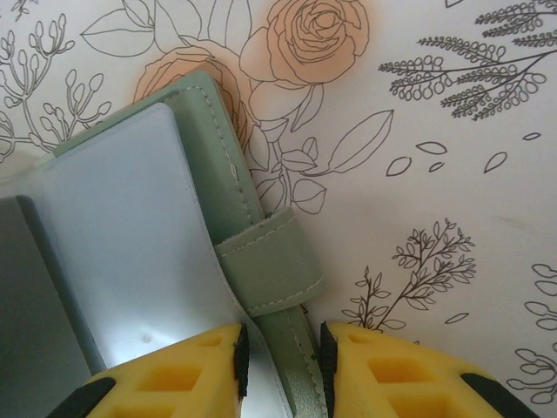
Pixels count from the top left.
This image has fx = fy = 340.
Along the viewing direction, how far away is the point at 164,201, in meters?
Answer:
Roughly 0.09 meters.
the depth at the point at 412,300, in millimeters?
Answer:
The depth is 86 millimeters.
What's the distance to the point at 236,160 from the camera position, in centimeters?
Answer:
It's roughly 9 centimeters from the lens.
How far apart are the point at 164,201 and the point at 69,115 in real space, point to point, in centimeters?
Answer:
Close to 5 centimeters.
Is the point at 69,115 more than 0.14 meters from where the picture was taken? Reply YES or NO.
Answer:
NO.
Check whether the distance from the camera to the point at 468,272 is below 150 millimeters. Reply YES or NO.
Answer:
YES.
